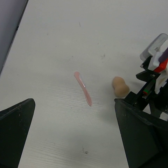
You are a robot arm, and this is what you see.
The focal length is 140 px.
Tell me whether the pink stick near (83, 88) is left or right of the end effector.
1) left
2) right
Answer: 2
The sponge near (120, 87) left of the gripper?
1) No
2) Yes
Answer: 1
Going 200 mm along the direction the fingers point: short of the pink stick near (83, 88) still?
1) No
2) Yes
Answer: 1
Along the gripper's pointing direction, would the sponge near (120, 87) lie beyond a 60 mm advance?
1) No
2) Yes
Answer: 2
